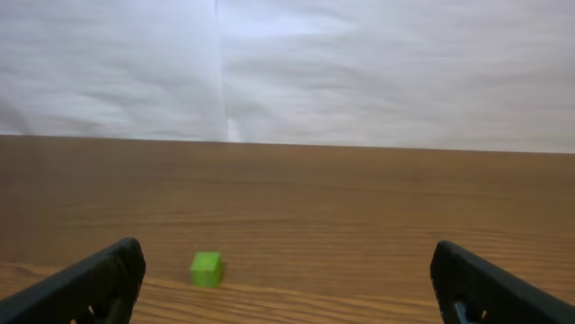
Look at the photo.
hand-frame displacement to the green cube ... 88mm to the left, 174mm down, 149mm forward
